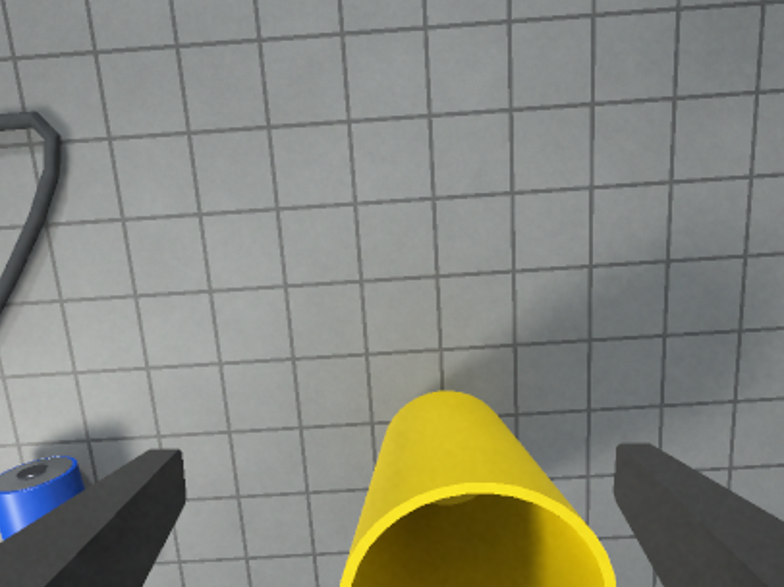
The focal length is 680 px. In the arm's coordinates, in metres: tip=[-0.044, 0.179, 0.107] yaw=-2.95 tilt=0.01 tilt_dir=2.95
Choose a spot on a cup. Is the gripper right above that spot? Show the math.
Cup: pixel (472, 572)
Where the gripper would land: (392, 293)
Gap right in the picture: about 0.028 m
Gap up in the picture: about -0.093 m
Picture right, in the arm's axes = (cos(yaw), sin(yaw)) = (cos(-2.95), sin(-2.95)) = (-0.982, -0.190)
Picture up, in the arm's axes = (-sin(yaw), cos(yaw)) = (0.190, -0.982)
Move = gap right * picture right + gap up * picture up = 0.028 * (-0.982, -0.190) + (-0.093) * (0.190, -0.982) = (-0.045, 0.086) m
Goal = tip + move = (-0.044, 0.179) + (-0.045, 0.086) = (-0.089, 0.265) m
Length of the move = sqrt((-0.045)^2 + 0.086^2) = 0.097 m
Lined up (within 0.02 m)? 0.097 >= 0.02, so no
